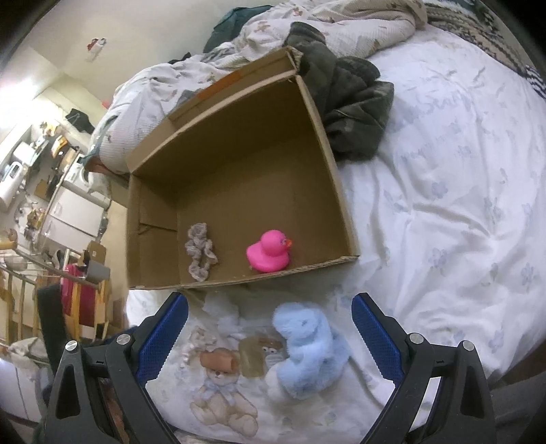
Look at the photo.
quick check: the spot at pixel (x=214, y=412) or the spot at pixel (x=445, y=280) closer to cam?
Comparing how far the spot at pixel (x=214, y=412) and the spot at pixel (x=445, y=280) are from the camera, the nearer is the spot at pixel (x=445, y=280).
the dark green cloth at (x=351, y=102) vs the open cardboard box at (x=324, y=144), which is further away
Between the dark green cloth at (x=351, y=102) and the open cardboard box at (x=324, y=144), the greater distance from the camera belongs to the dark green cloth.
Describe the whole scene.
An open cardboard box lies on a bed with white patterned bedding, with a couple of small items inside it and several soft toys in front of it. Dark clothing and rumpled bedding are behind the box, and a cluttered room shows on the left. Two black gripper fingers reach in from the bottom of the view.
the point at (x=200, y=251) or the light blue plush toy at (x=307, y=348) nearer to camera
From the camera's viewpoint, the closer of the point at (x=200, y=251) and the light blue plush toy at (x=307, y=348) is the light blue plush toy.
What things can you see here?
There is an open cardboard box, a pink rubber duck, a small grey item, a light blue plush toy, other small soft items, dark clothing and white bedding.
What's the spatial distance between the pink rubber duck at (x=269, y=251) and the point at (x=200, y=251)? Round it.
As the crow flies, the pink rubber duck at (x=269, y=251) to the point at (x=200, y=251) is 13 cm.
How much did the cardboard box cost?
I can't tell from the photo.
